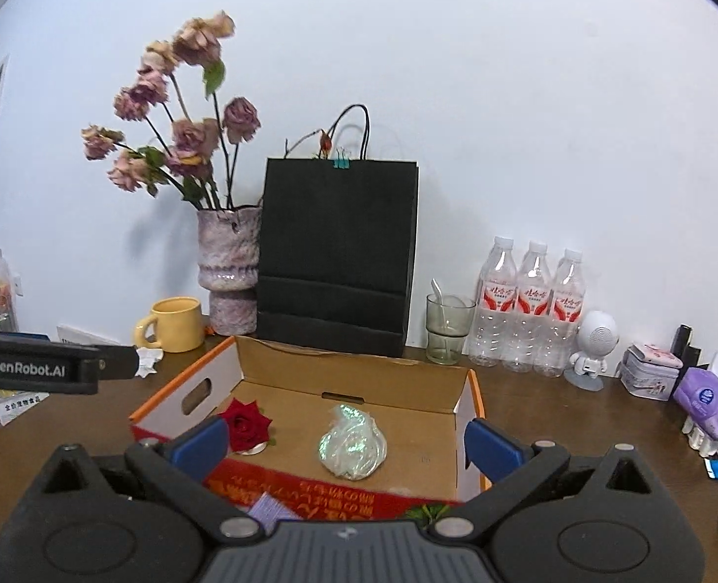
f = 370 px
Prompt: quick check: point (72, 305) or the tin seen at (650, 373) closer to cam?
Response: the tin seen at (650, 373)

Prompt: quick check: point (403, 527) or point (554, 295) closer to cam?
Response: point (403, 527)

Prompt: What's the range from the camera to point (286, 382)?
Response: approximately 50.1 cm

